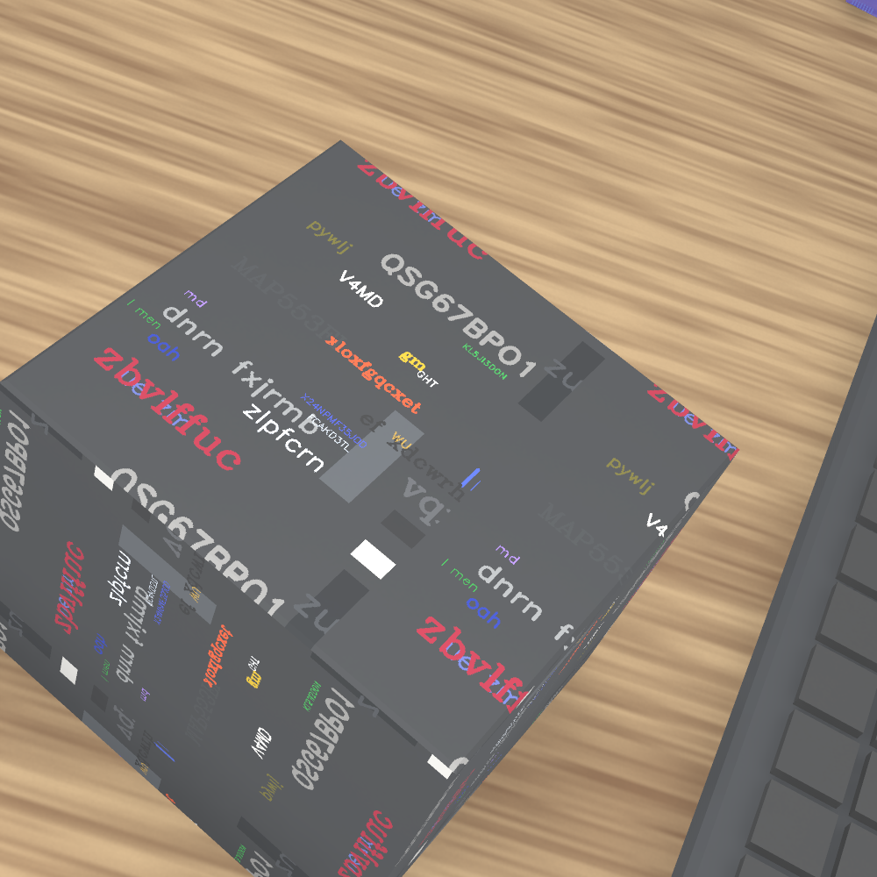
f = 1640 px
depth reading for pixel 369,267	31 cm
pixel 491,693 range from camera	26 cm
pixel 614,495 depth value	29 cm
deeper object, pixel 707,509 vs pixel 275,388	pixel 707,509
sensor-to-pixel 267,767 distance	29 cm
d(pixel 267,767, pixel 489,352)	8 cm
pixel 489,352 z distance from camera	30 cm
